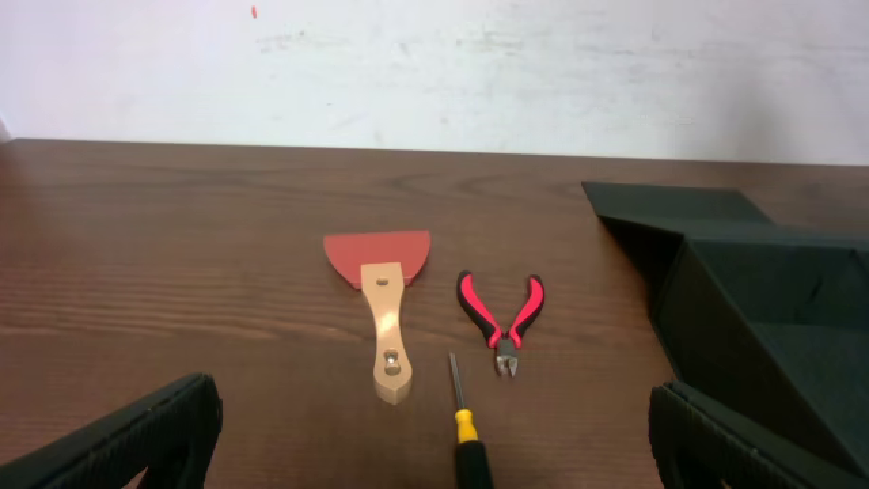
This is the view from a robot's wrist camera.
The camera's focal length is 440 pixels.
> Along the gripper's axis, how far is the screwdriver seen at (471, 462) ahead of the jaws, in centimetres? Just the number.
9.2
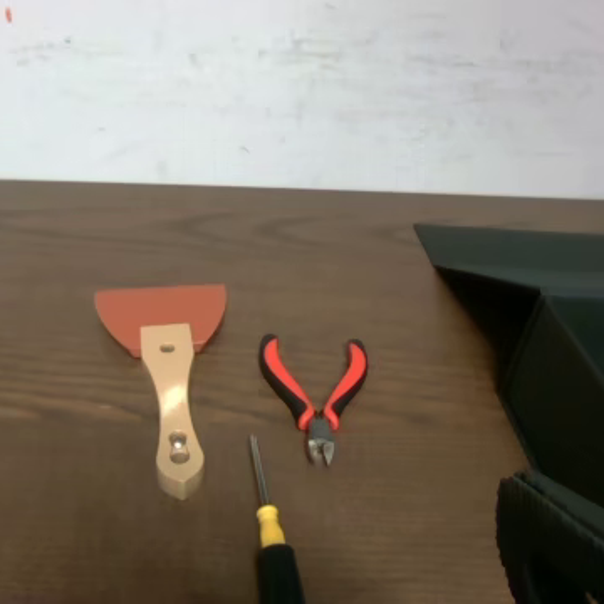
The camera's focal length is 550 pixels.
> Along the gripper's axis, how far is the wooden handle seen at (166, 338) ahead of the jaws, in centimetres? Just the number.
24.7
